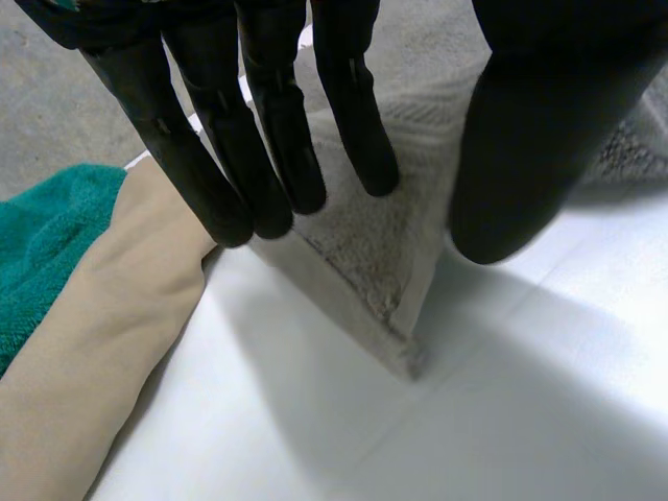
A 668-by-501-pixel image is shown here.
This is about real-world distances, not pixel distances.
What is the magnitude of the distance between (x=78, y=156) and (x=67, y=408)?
1.506 feet

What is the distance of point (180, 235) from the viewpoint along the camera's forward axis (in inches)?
8.38

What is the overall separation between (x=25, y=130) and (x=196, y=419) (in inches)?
19.67

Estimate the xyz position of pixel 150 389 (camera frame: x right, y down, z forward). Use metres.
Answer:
(-0.076, 0.056, 0.167)

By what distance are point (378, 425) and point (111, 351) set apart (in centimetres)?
11.9

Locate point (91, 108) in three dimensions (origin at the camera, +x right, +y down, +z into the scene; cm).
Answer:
(-30.1, -18.0, 50.2)

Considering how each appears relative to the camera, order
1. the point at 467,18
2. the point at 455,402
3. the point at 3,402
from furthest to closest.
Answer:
the point at 467,18, the point at 3,402, the point at 455,402

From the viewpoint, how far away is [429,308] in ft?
0.44

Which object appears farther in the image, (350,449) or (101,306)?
(101,306)

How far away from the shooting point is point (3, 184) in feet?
1.60

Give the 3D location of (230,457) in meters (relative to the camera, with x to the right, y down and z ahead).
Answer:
(-0.034, 0.066, 0.132)

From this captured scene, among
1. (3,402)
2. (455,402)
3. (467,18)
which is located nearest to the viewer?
(455,402)

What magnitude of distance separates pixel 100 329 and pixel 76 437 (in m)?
0.04

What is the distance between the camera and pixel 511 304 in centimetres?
12.3

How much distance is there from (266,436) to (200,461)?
25mm

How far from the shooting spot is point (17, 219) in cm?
31.6

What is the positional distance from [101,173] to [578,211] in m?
0.32

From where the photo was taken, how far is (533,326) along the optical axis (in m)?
0.12

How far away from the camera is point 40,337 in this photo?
0.17m

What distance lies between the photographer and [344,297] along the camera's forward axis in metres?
0.15

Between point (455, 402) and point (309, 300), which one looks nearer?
point (455, 402)

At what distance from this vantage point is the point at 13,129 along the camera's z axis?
0.47 metres

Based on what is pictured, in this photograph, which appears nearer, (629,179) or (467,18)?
(629,179)
